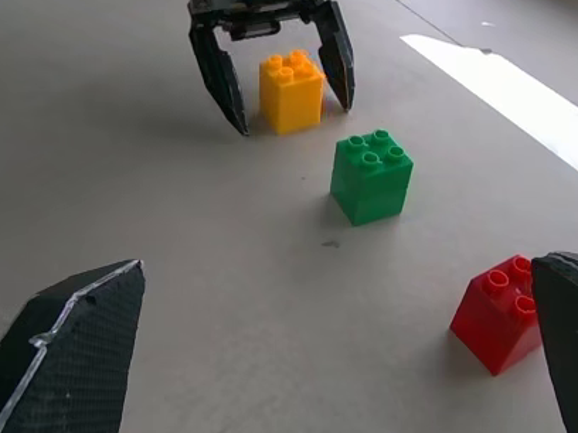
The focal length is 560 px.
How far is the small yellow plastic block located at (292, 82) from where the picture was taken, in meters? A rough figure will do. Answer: Looks like 0.34 meters.
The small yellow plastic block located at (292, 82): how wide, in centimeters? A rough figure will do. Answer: Roughly 4 centimeters.
